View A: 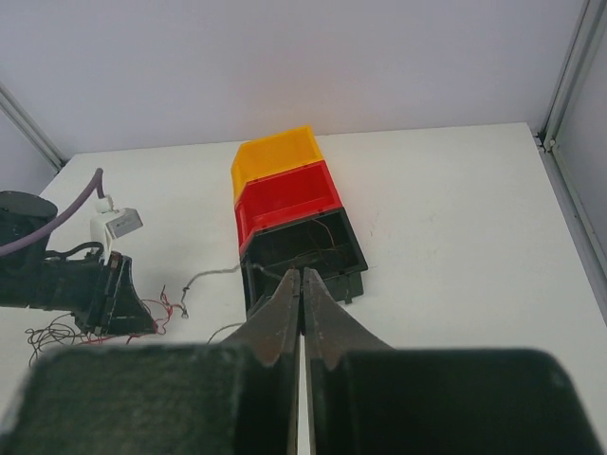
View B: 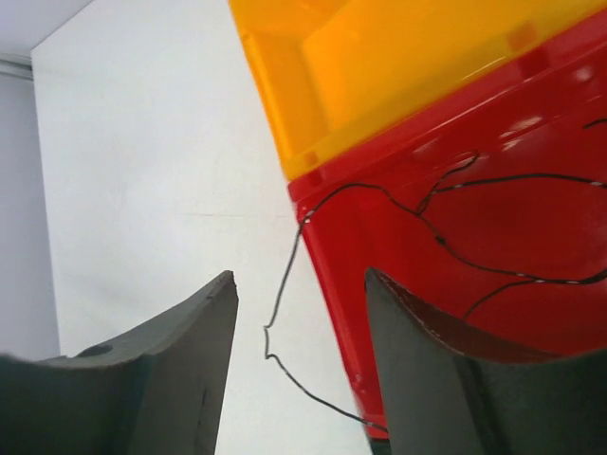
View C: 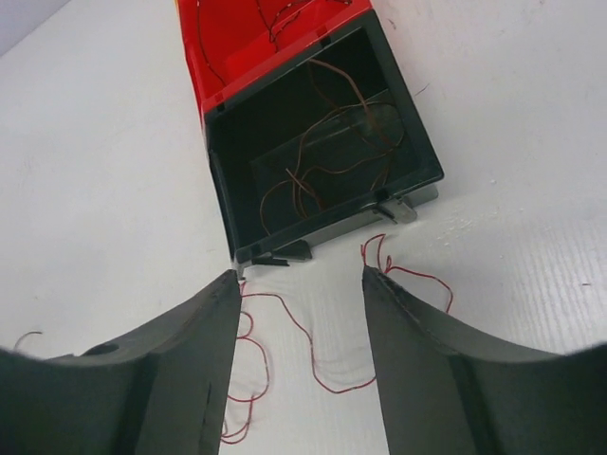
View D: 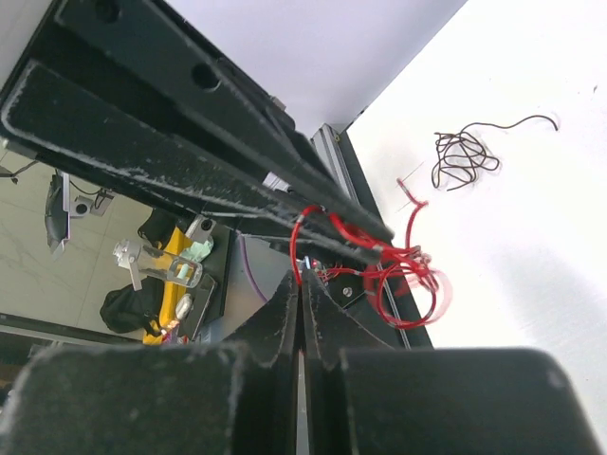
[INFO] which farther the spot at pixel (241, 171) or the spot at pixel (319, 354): The spot at pixel (241, 171).
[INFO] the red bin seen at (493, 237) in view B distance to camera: 19.3 cm.
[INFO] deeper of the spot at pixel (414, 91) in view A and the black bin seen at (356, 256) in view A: The spot at pixel (414, 91) in view A.
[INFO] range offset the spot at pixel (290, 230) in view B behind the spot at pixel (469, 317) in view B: 7.9 cm.
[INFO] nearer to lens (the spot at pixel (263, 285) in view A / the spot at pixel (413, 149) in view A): The spot at pixel (263, 285) in view A.
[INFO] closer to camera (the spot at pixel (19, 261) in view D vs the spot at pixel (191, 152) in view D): The spot at pixel (191, 152) in view D.
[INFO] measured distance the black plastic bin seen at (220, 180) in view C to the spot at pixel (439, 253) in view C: 18.3 cm.
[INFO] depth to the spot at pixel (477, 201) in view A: 61.6 cm.
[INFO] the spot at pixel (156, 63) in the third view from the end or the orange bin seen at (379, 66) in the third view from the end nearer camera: The orange bin seen at (379, 66) in the third view from the end.
